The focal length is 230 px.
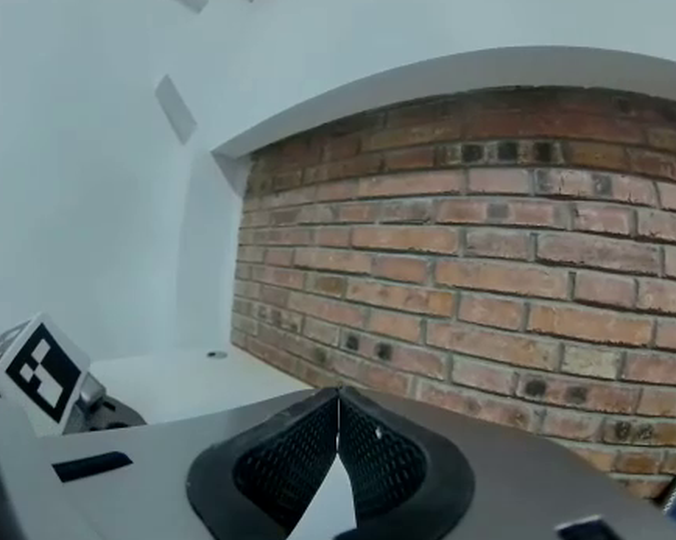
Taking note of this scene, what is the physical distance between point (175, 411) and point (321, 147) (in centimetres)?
72.0

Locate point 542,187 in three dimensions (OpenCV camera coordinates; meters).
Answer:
(0.352, -0.143, 0.321)

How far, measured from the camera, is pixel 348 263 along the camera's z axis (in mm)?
534

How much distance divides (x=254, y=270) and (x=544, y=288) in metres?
0.737

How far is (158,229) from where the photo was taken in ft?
2.133

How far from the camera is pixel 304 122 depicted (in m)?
0.536

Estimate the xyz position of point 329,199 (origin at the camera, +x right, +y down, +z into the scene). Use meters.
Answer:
(-0.021, -0.176, 0.578)

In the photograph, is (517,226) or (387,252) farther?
(387,252)

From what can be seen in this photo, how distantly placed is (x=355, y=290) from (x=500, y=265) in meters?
0.291

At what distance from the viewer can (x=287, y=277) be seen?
0.642 m

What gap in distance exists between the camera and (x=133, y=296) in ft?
1.951

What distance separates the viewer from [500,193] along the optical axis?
1.191 ft

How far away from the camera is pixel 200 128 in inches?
26.09

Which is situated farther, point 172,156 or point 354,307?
point 172,156

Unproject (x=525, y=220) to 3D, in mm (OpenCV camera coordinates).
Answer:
(320, -86, 338)

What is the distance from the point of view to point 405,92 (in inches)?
15.55

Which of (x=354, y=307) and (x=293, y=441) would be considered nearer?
(x=293, y=441)

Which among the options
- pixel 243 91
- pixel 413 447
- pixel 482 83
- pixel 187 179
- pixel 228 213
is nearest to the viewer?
pixel 413 447

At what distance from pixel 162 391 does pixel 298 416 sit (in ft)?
1.822

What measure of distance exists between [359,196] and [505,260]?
33.1 centimetres

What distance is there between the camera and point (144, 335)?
24.29 inches

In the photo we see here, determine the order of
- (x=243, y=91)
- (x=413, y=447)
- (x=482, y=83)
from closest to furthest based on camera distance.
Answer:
(x=413, y=447)
(x=482, y=83)
(x=243, y=91)

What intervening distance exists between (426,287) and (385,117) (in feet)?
1.325
